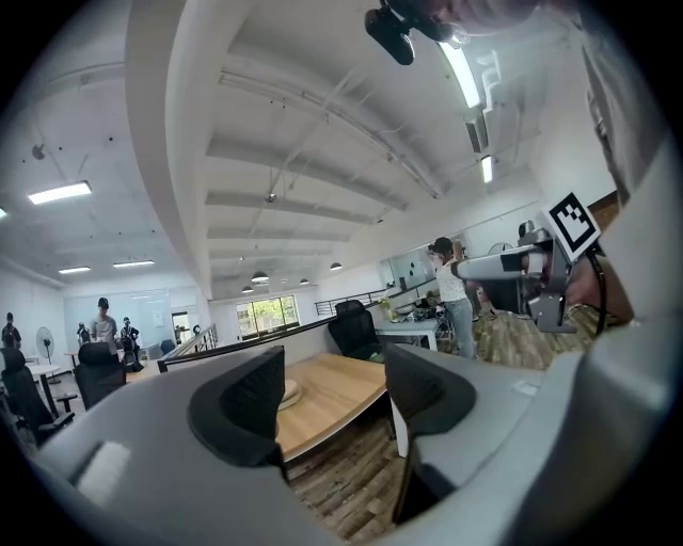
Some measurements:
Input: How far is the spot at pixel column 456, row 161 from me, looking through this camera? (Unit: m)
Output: Roughly 3.06 meters.
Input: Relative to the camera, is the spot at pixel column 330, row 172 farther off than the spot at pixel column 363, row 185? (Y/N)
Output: N.
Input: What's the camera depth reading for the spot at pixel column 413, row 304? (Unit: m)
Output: Roughly 1.98 meters.
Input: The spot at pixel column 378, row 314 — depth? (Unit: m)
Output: Roughly 2.07 meters.
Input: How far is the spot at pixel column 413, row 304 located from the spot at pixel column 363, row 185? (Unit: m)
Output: Roughly 3.30 meters.
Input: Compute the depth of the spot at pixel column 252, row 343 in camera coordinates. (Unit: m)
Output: Roughly 1.11 meters.
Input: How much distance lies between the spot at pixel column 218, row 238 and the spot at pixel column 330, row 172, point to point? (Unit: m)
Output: Roughly 3.63 meters.
